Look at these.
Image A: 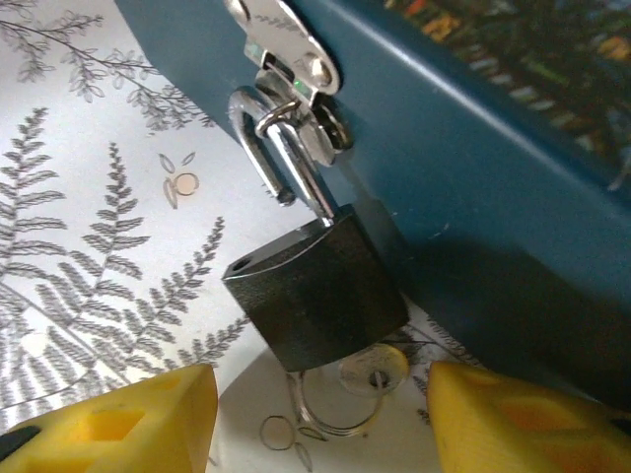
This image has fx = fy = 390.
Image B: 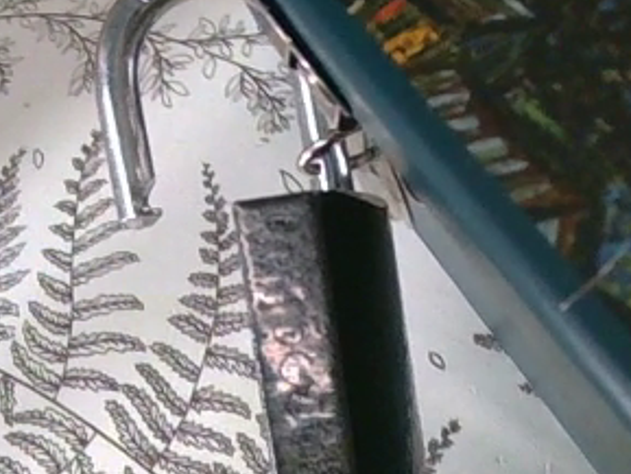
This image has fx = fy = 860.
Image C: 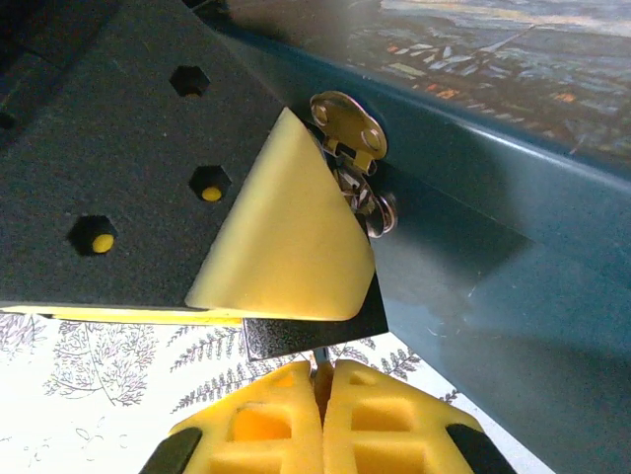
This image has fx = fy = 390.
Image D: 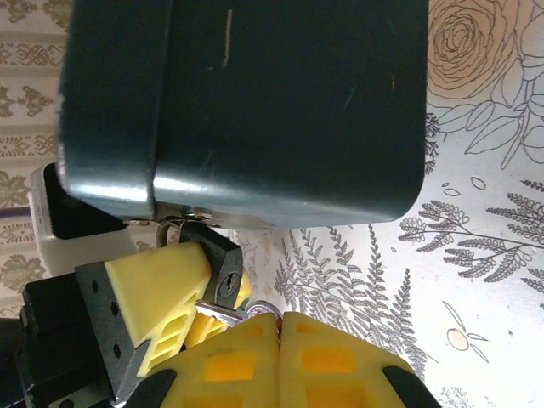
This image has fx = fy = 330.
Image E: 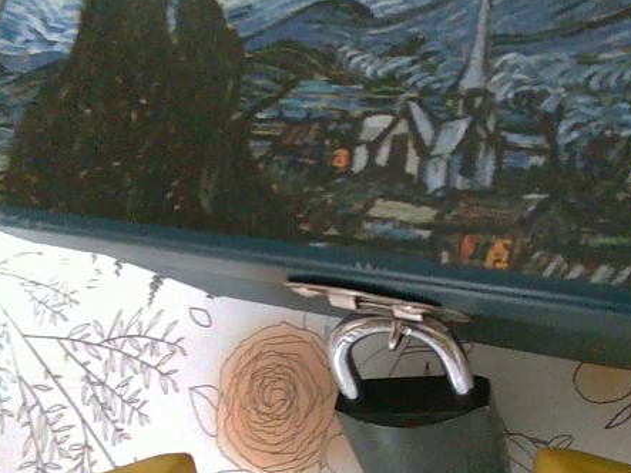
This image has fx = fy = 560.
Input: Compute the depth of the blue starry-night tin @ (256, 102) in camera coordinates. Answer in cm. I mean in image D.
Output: 6.1 cm
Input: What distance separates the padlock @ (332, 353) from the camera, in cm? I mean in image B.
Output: 7.5 cm
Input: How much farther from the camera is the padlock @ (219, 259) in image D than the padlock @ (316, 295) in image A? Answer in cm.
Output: 4.2 cm
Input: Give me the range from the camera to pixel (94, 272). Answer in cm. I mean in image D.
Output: 13.4 cm
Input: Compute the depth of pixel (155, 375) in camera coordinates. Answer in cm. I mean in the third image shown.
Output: 16.6 cm
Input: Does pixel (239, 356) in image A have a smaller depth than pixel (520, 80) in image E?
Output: no
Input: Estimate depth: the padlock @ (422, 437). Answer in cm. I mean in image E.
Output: 10.1 cm
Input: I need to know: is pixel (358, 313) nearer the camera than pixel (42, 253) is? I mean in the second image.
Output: yes
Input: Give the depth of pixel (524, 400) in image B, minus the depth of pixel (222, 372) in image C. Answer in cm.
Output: -3.8 cm
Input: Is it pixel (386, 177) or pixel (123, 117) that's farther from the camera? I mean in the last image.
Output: pixel (123, 117)
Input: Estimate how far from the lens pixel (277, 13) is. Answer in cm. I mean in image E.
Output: 8.6 cm
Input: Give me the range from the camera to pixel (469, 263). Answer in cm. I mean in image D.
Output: 11.2 cm
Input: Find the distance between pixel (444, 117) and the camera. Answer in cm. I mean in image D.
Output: 11.3 cm
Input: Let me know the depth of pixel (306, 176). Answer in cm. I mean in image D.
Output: 6.4 cm
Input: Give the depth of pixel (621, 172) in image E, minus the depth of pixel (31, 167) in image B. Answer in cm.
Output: -12.1 cm
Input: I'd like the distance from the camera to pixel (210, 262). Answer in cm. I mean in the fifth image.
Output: 8.4 cm
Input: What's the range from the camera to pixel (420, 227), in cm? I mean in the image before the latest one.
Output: 12.9 cm
